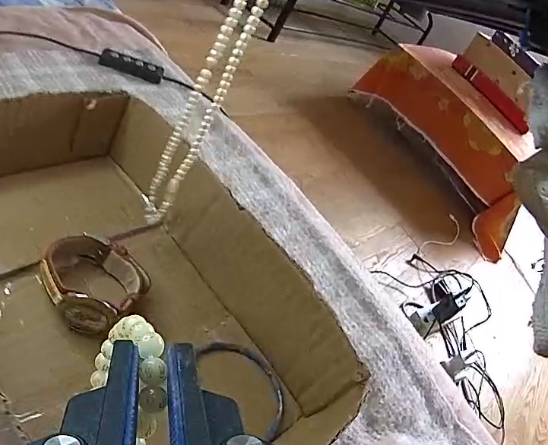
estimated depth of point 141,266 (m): 0.27
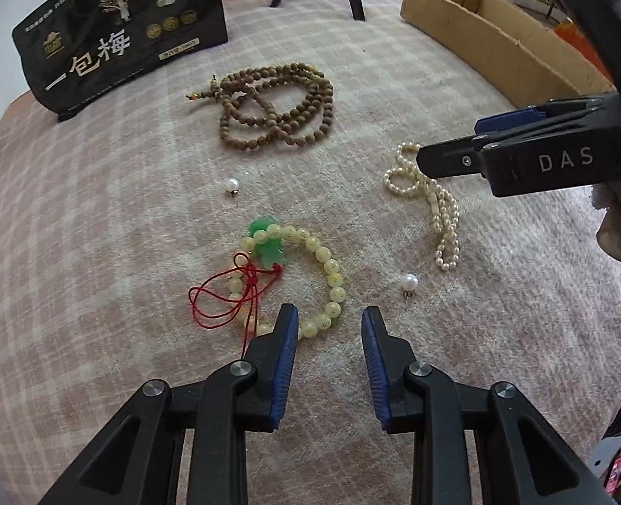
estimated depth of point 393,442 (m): 0.12
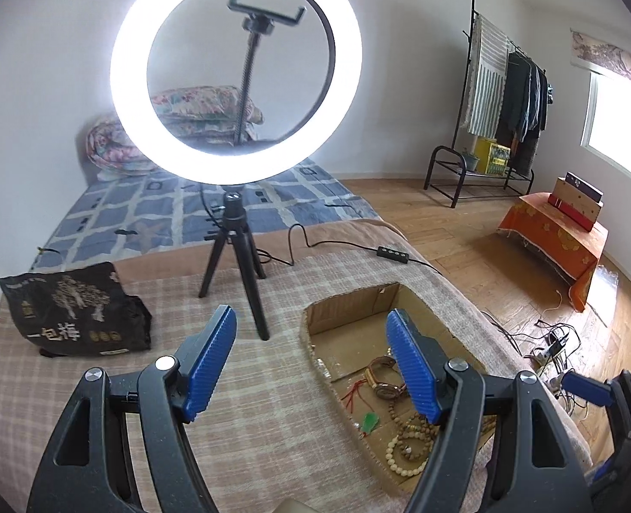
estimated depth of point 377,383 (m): 0.29
